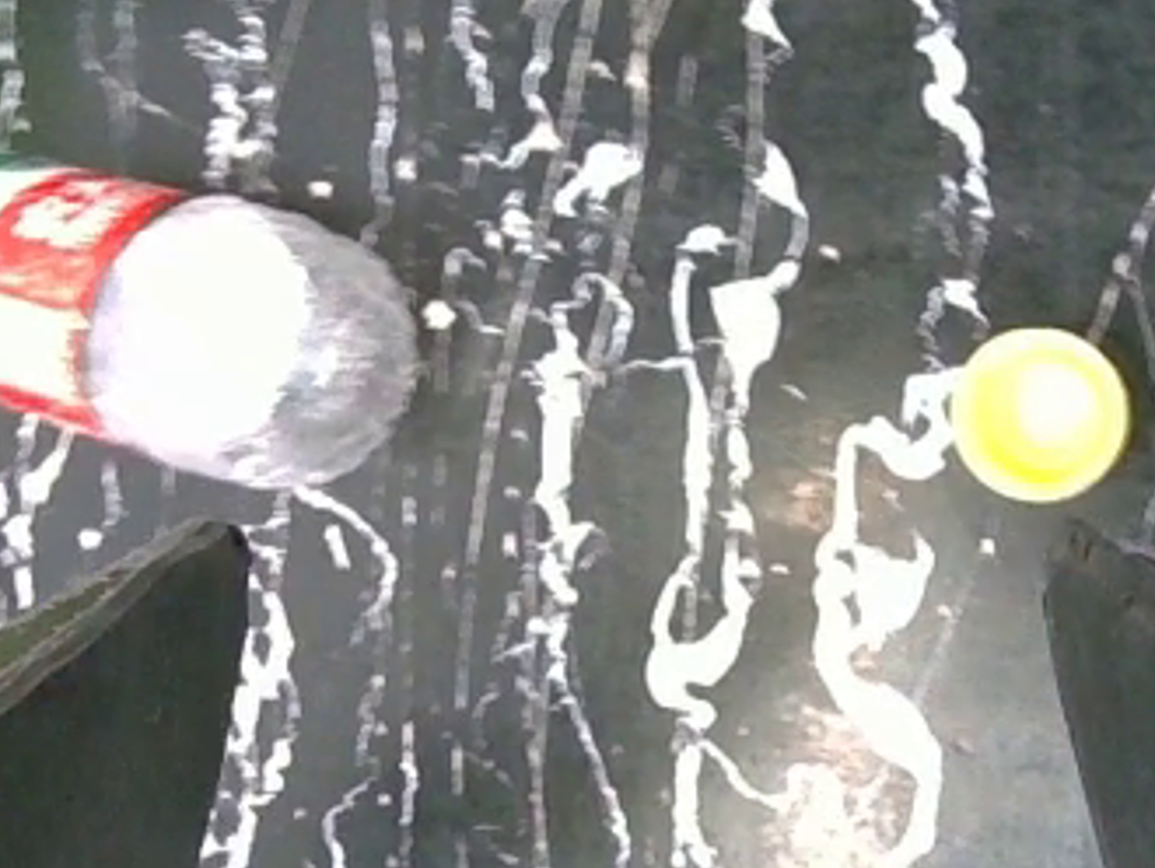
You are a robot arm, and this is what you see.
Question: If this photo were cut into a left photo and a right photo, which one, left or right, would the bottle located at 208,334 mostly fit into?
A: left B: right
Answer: A: left

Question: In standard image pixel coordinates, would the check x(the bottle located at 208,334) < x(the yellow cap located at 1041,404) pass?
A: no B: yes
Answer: B: yes

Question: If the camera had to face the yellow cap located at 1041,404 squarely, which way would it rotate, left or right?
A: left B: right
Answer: B: right

